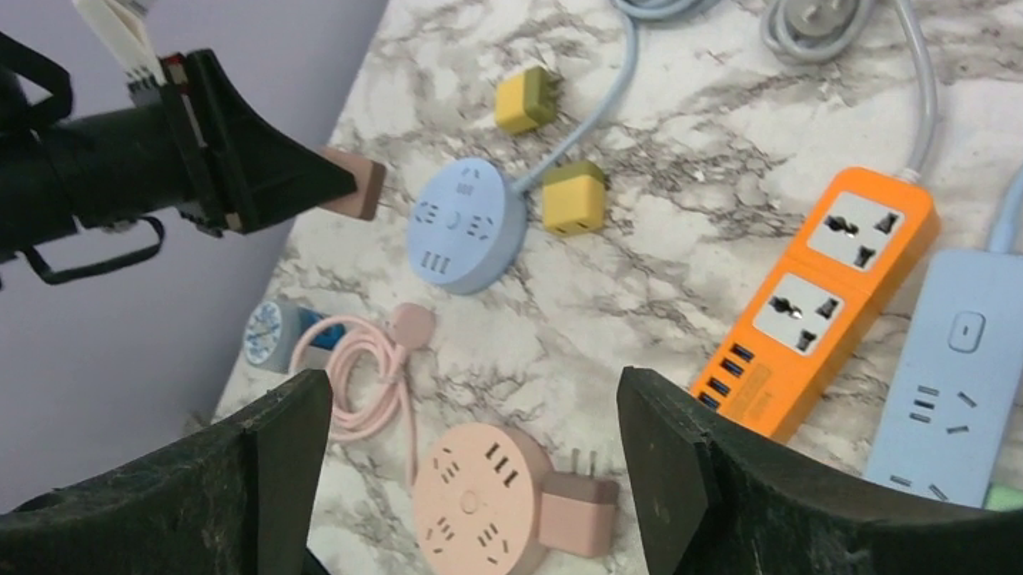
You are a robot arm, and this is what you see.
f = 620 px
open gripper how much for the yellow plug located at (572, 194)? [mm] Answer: 43 mm
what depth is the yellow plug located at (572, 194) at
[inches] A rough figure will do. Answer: 17 in
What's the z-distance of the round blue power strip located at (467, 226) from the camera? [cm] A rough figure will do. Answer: 49 cm
